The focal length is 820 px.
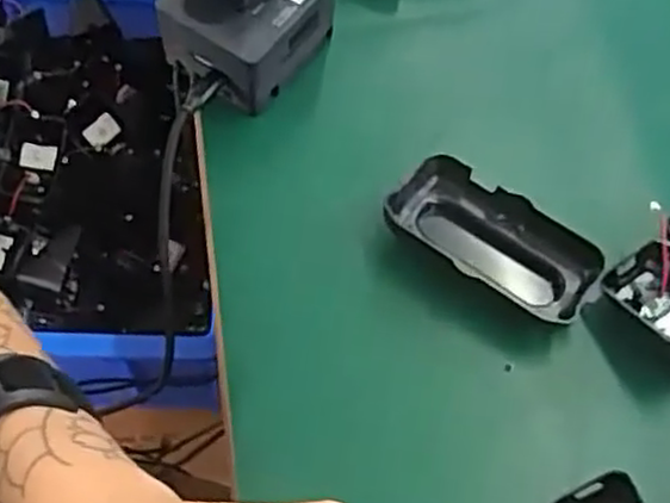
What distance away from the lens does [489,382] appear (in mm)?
416

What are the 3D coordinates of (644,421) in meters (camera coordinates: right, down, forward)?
(0.150, 0.085, 0.405)

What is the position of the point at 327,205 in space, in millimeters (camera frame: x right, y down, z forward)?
(-6, -24, 481)

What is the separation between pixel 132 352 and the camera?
1.961 feet

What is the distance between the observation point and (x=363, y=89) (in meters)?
0.513

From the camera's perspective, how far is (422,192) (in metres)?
0.452

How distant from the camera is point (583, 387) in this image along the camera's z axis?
0.414 meters

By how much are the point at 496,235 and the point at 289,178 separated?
4.88 inches

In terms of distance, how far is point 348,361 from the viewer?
42.9 centimetres

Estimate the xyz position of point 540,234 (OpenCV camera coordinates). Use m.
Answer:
(0.104, -0.007, 0.434)

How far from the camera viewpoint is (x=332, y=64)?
51.8 cm

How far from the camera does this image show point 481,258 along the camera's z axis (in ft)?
1.478

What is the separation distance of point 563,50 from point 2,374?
1.278ft

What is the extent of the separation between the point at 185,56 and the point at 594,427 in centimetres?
30.2

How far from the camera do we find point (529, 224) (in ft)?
1.431
